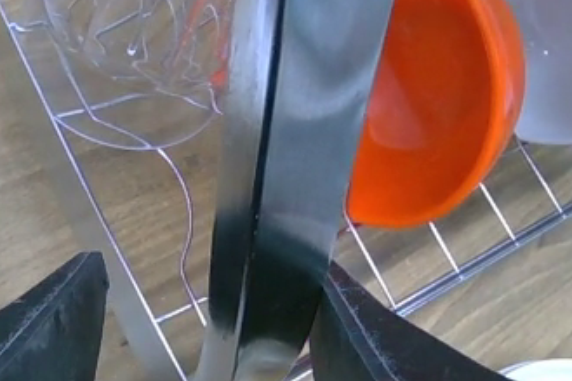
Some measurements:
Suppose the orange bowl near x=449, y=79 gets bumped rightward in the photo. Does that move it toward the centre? no
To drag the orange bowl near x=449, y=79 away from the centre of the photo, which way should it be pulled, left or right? right
